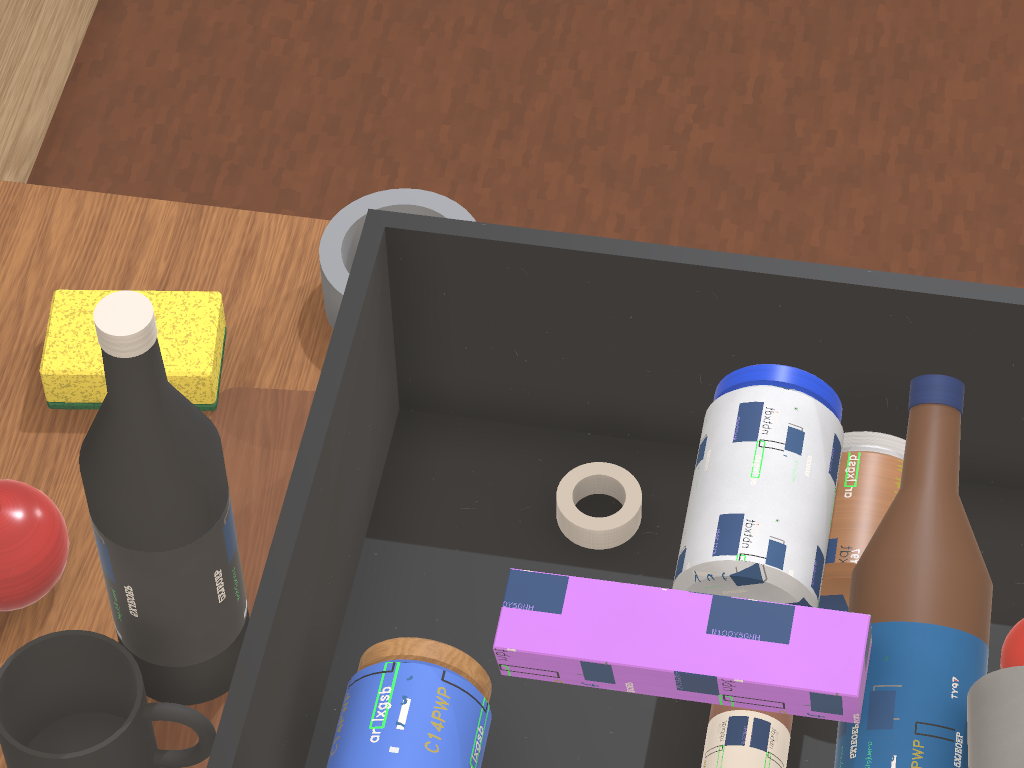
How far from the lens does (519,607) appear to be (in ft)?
4.875

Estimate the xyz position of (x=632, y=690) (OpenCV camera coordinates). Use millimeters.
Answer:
(63, 161, 1491)

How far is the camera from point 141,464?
1.465 m

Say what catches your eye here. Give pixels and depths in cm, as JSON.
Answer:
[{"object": "bottle", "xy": [921, 602], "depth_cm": 148.7}, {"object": "jar", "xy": [413, 708], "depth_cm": 151.9}]

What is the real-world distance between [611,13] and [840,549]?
67.14 inches

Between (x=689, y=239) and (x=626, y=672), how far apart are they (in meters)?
1.544

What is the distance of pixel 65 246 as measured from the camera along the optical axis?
72.79 inches

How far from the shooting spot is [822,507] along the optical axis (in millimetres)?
1543

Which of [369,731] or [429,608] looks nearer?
[369,731]

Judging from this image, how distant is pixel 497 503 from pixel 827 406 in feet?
0.756

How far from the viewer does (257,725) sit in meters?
1.447

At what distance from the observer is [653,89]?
3.120 meters

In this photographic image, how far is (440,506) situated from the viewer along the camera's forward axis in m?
1.706

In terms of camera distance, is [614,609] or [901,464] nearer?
[614,609]

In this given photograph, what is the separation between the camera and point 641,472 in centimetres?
171.9

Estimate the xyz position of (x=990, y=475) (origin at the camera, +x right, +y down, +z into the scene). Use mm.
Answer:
(287, 55, 1699)

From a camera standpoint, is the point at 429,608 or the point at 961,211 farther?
the point at 961,211

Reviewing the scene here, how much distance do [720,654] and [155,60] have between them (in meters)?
1.848
